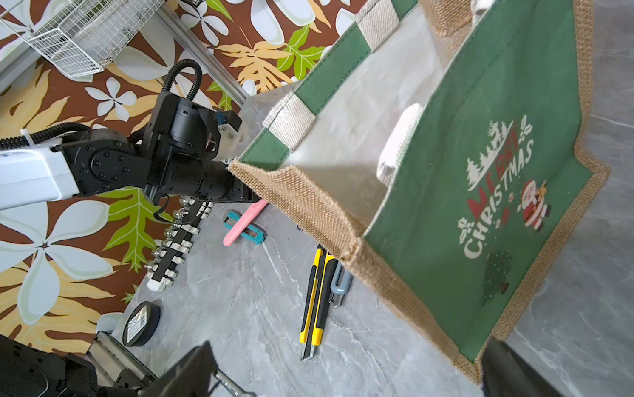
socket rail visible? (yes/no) Yes
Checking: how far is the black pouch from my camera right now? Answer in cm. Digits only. Not in frame
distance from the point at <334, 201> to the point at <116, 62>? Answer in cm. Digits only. 85.4
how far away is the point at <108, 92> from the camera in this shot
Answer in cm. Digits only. 74.4
